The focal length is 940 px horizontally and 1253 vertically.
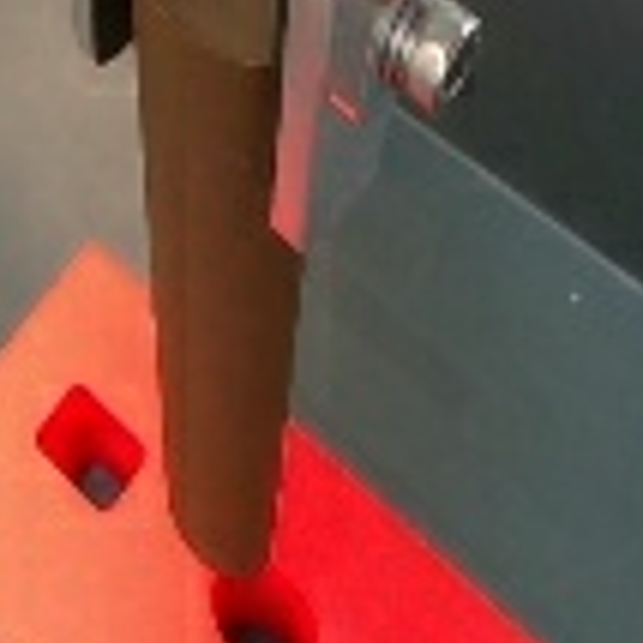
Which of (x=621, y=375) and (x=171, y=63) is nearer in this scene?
(x=171, y=63)

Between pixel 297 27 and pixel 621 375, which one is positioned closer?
pixel 297 27

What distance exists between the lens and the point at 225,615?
32.5cm

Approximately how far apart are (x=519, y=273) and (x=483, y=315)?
2.4cm

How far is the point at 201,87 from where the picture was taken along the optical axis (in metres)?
0.134

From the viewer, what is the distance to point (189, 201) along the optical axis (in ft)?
0.498

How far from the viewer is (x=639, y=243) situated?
41.7cm

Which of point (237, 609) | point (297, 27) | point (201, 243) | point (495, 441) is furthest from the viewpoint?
point (495, 441)

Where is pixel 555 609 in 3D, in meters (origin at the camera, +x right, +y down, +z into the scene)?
(0.085, 0.080, 0.366)

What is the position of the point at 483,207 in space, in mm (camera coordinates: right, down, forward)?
(71, -39, 439)

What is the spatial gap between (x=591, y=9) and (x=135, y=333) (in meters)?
0.194

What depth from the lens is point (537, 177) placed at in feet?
1.412

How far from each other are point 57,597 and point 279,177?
203 millimetres

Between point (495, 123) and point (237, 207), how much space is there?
0.297m

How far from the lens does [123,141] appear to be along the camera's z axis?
17.35 inches

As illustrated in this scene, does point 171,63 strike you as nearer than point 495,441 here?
Yes

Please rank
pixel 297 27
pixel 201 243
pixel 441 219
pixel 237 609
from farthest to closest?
pixel 441 219 > pixel 237 609 > pixel 201 243 > pixel 297 27

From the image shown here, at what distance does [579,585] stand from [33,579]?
203mm

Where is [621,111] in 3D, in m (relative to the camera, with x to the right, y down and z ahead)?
(0.115, -0.062, 0.386)

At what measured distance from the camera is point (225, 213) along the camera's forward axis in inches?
5.97

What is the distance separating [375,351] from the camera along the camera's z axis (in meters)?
0.405

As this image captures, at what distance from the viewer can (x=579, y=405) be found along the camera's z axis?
0.402m

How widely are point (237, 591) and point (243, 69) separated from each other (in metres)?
0.212
